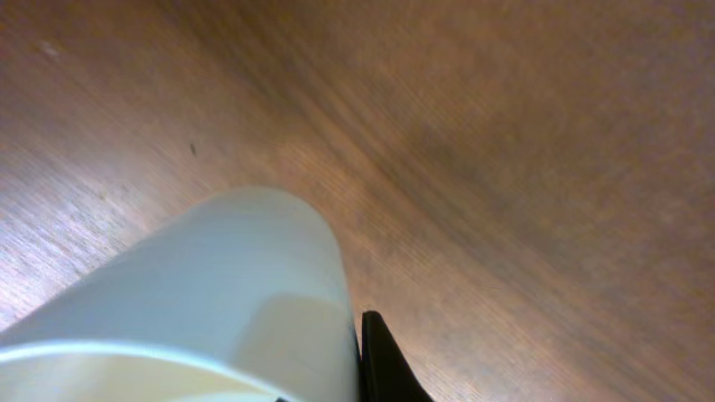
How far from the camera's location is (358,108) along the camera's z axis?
0.182m

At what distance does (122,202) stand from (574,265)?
0.798 feet

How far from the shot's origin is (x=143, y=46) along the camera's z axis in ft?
0.600

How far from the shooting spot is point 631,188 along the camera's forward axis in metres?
0.181

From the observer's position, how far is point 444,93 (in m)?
0.179

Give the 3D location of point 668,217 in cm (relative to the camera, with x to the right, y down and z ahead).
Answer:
(15.7, 0.8, 18.2)

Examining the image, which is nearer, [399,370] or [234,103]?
[399,370]

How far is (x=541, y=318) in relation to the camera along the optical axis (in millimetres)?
193

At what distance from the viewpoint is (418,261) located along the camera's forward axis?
7.56 inches

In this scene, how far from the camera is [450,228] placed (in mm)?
189

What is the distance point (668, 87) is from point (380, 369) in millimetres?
202

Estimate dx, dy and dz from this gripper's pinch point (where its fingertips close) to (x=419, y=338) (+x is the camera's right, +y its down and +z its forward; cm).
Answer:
(3.4, 4.1, 10.3)

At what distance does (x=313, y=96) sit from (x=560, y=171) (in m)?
0.130

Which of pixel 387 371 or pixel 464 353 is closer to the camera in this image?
pixel 387 371

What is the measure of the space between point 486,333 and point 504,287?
27 millimetres

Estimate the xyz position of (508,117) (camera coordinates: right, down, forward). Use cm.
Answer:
(7.4, -4.2, 17.9)

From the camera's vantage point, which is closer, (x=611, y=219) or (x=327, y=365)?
(x=327, y=365)

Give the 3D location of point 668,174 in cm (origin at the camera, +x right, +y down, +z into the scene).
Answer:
(15.5, -1.4, 17.9)

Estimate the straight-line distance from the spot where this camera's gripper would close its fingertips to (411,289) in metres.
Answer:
0.104

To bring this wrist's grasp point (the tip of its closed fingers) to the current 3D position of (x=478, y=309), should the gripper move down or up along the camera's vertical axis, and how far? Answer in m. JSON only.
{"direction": "down", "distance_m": 0.024}

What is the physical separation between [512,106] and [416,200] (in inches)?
2.60

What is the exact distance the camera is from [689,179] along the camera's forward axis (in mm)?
179

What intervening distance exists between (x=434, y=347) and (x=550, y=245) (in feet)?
0.271

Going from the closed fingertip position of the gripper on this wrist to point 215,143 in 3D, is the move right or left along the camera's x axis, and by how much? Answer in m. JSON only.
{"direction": "left", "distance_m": 0.074}

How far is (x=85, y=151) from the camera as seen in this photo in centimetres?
19.2
